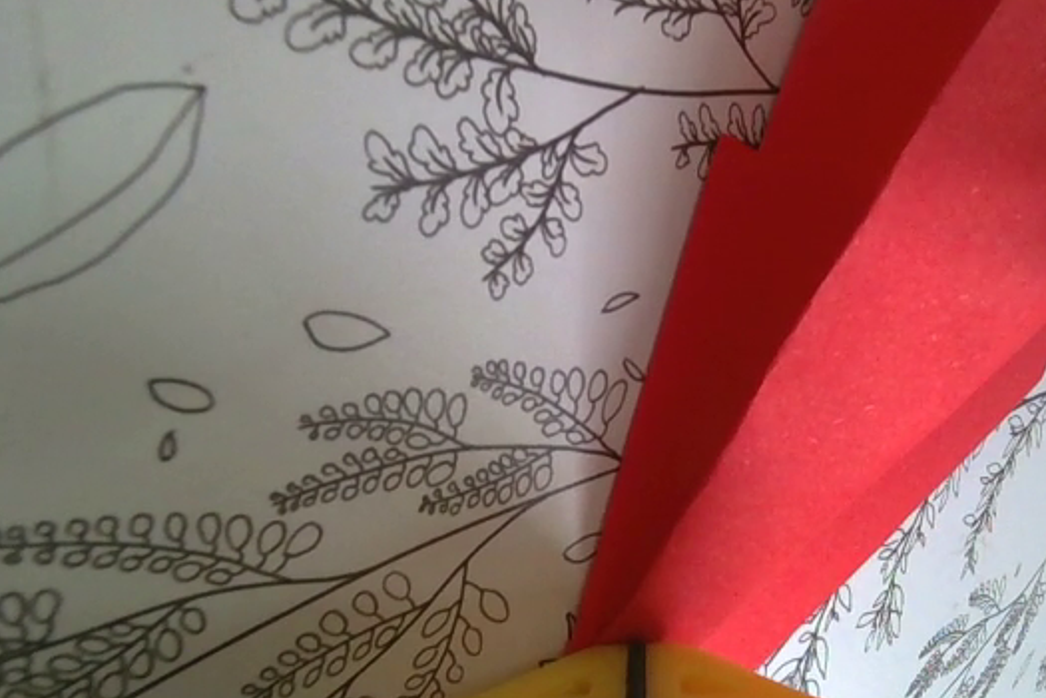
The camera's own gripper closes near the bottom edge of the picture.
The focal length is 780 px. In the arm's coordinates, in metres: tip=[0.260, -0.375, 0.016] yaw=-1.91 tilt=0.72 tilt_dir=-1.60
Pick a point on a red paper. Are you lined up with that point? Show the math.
Red paper: at (1005, 92)
Spot straight below the gripper: (624, 670)
Gap right in the picture ≈ 0.026 m
Gap up in the picture ≈ 0.065 m
Picture right, in the arm's axes = (cos(yaw), sin(yaw)) = (cos(-1.91), sin(-1.91)) = (-0.333, -0.943)
Picture up, in the arm's axes = (-sin(yaw), cos(yaw)) = (0.943, -0.333)
Move = gap right * picture right + gap up * picture up = 0.026 * (-0.333, -0.943) + 0.065 * (0.943, -0.333) = (0.053, -0.046) m
New position = tip + move = (0.260, -0.375) + (0.053, -0.046) = (0.313, -0.421) m
Length of the move = sqrt(0.053^2 + (-0.046)^2) = 0.070 m
Lined up (within 0.02 m)? 0.070 >= 0.02, so no
